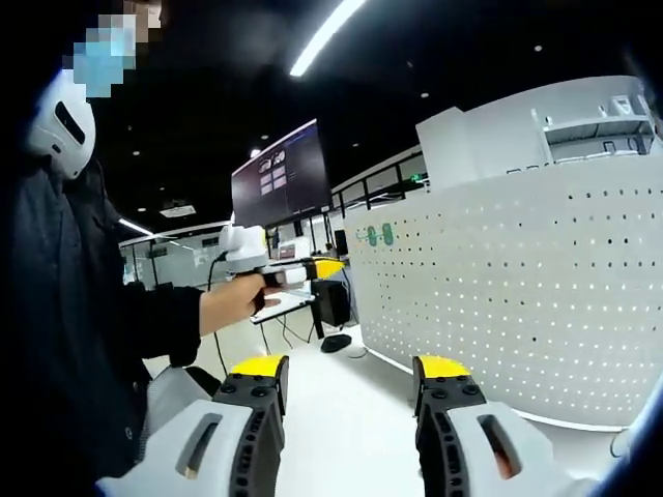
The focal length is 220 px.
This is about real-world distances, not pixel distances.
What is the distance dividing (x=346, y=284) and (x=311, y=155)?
89.76 inches

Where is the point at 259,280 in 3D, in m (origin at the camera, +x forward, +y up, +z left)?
(0.312, -0.039, 0.127)

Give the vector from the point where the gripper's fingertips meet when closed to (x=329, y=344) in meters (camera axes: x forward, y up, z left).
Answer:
(0.499, -0.217, 0.053)

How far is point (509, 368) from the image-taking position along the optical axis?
22.7cm

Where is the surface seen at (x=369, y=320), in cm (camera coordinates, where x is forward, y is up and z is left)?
(54.3, -16.9, -6.6)

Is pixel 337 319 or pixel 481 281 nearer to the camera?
pixel 481 281

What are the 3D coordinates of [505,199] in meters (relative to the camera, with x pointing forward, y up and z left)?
(0.218, 0.070, -0.205)

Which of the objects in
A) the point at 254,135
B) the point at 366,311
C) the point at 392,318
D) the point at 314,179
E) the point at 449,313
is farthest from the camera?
the point at 254,135

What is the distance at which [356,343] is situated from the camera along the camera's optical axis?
63.4 centimetres

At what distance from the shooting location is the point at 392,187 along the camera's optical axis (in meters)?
4.285

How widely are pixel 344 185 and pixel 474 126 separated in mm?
3328

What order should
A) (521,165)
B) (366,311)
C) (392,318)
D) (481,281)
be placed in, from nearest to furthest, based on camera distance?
(481,281) < (392,318) < (366,311) < (521,165)

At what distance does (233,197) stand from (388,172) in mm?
3861

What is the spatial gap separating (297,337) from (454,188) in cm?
267.4

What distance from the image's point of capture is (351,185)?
15.746ft

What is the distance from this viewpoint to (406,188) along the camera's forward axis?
4.027 metres

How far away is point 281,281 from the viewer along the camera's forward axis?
0.327 meters

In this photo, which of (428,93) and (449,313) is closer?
(449,313)

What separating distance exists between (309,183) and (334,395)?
2.098 ft

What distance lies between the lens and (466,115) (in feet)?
7.167

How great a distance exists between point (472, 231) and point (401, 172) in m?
4.190

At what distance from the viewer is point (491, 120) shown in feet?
6.267

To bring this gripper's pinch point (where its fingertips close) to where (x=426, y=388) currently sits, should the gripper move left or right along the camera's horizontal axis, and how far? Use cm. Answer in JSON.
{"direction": "right", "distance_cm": 1.9}

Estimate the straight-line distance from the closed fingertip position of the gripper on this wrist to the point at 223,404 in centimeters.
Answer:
9.0

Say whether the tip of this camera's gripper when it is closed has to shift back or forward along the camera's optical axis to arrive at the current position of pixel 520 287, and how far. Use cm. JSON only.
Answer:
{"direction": "forward", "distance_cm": 8.8}

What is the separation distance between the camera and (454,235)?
30.0 cm

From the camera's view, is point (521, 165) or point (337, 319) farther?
point (337, 319)
